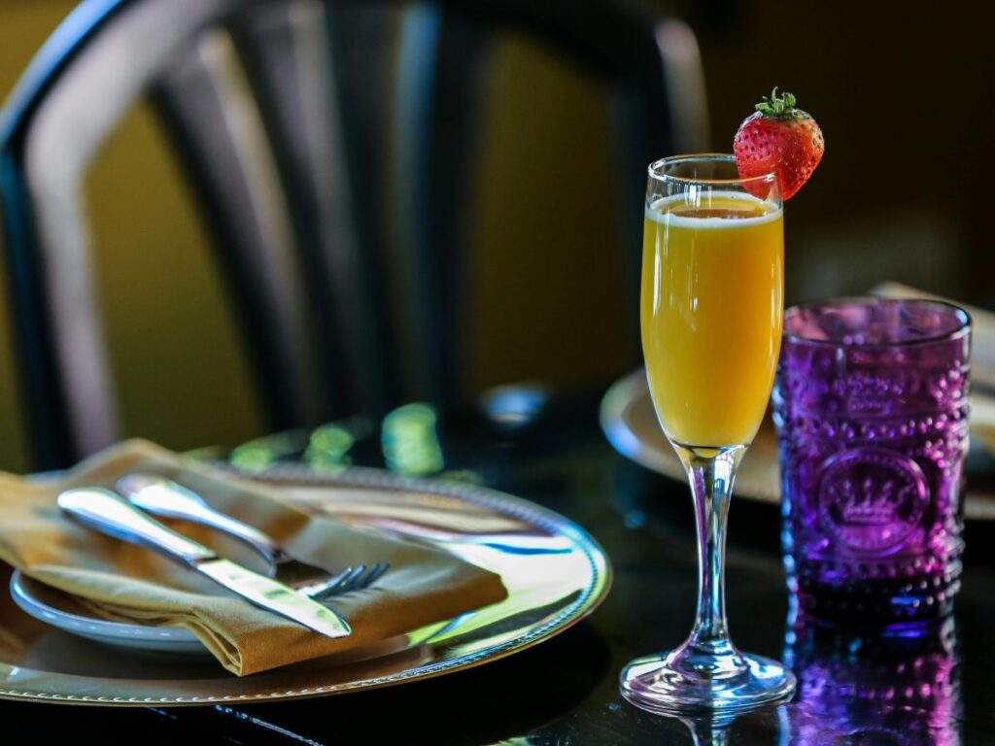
- Measure the straight-line distance from the purple drinking glass located at <872, 459> to the knife located at <197, 557>. Report lengths in mm.
= 262
- How far back from the lens is the champagne flute, in mm?
= 867
- In this photo, does the spot at pixel <801, 600> lie less than 2000 millimetres from the point the shot was taken from?
= Yep.
